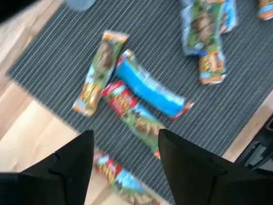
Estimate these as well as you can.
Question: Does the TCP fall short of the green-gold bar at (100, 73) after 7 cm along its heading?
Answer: Yes

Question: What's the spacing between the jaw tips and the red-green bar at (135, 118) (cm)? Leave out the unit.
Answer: 17.7

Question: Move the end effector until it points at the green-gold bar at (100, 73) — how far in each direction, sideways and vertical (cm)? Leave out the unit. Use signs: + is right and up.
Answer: (-2.6, 0.6)

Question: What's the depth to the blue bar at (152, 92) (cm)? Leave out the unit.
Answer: 28.3

